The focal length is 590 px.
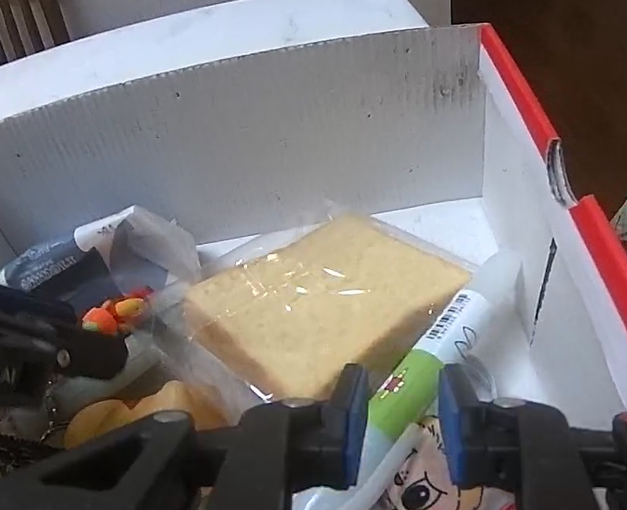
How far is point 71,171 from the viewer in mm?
279

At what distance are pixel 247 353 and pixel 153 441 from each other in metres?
0.119

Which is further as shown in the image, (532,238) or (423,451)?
(532,238)

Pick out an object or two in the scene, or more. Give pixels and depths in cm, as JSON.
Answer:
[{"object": "grey snack bag", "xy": [56, 265], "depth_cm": 24.3}, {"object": "cartoon-face packet", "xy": [425, 497], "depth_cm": 18.0}, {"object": "orange toy", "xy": [115, 315], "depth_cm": 23.6}, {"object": "green-and-white tube", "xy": [449, 340], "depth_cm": 20.9}]

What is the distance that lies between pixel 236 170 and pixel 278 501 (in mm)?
233

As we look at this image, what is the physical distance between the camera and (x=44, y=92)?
19.52 inches

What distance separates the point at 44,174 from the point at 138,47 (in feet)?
0.913

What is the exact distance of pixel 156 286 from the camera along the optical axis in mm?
259

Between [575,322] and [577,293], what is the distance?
10mm

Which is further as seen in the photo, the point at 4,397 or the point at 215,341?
the point at 215,341

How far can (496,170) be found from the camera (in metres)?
0.258

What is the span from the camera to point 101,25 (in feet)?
3.847

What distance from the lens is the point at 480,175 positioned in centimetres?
29.6

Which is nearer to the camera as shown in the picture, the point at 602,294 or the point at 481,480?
the point at 481,480

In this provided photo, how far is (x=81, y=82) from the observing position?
48.9 centimetres

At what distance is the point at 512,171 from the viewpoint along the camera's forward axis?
229mm

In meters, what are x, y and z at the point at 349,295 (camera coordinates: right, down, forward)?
(0.014, 0.016, 0.228)

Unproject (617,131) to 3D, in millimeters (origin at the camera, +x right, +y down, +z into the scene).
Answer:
(824, -340, 1425)
